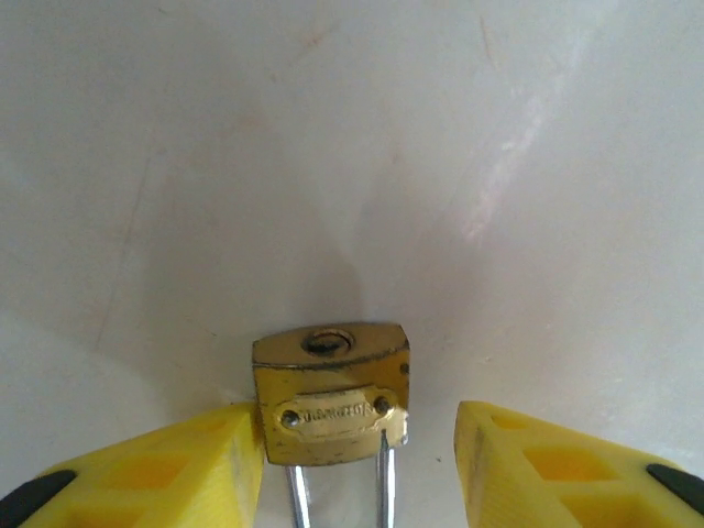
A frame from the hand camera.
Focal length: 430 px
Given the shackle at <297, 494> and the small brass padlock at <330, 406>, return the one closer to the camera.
small brass padlock
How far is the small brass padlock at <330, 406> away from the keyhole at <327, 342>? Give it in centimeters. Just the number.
1.2
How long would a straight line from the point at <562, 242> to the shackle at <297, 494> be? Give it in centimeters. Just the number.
8.2
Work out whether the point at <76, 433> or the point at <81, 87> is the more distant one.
point at <76, 433>
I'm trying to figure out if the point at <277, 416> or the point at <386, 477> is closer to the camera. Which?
point at <277, 416>
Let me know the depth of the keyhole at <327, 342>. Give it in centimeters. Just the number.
8.4
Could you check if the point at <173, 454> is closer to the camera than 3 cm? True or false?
False
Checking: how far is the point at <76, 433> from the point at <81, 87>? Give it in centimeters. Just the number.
7.1
